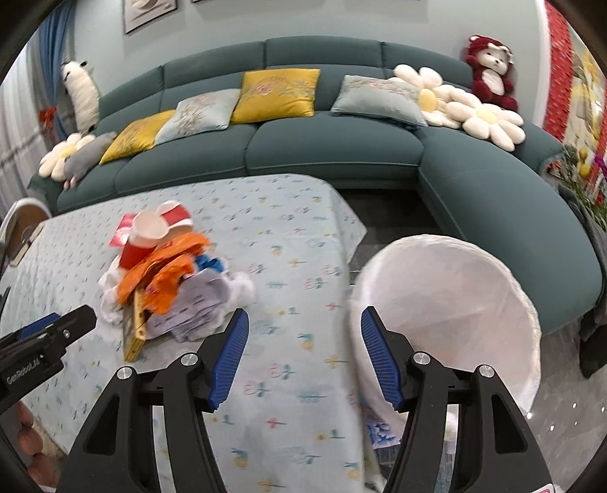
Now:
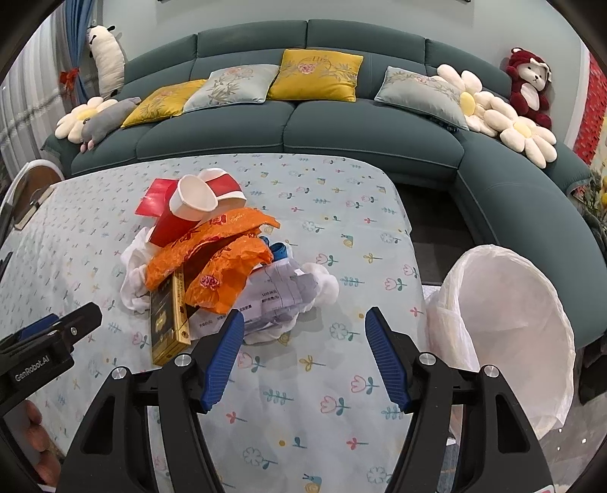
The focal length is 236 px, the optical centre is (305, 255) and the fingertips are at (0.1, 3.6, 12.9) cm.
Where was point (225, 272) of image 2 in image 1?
[160, 282]
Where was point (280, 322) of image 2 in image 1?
[209, 320]
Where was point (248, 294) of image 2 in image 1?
[184, 299]
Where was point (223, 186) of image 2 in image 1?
[176, 215]
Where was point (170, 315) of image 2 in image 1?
[133, 320]
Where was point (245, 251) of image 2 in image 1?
[172, 265]
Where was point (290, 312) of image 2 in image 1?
[213, 311]
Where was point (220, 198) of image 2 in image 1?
[171, 227]
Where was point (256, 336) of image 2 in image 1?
[195, 333]
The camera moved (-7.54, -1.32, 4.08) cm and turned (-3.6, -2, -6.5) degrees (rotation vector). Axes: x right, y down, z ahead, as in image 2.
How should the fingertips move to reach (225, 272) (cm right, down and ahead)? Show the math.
In image 1: (160, 282)
Lens distortion: too large to triangulate
Depth by eye ≈ 15.6 cm
Right of the camera ≈ -5.5 cm
Down from the camera ≈ 1.2 cm
Offset = (right, down, depth) − fingertips = (-5.5, 1.2, 15.6) − (0.1, 3.6, 12.9) = (-5.6, -2.4, 2.7) cm
Is that point where the fingertips would close? no
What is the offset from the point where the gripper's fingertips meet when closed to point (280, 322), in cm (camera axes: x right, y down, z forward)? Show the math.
In image 1: (209, 320)
Lens distortion: too large to triangulate
Depth by eye ≈ 18.4 cm
Right of the camera ≈ -2.0 cm
Down from the camera ≈ 5.4 cm
Offset = (right, down, depth) − fingertips = (-2.0, 5.4, 18.4) − (0.1, 3.6, 12.9) = (-2.1, 1.8, 5.5) cm
Is that point where the fingertips would close? no
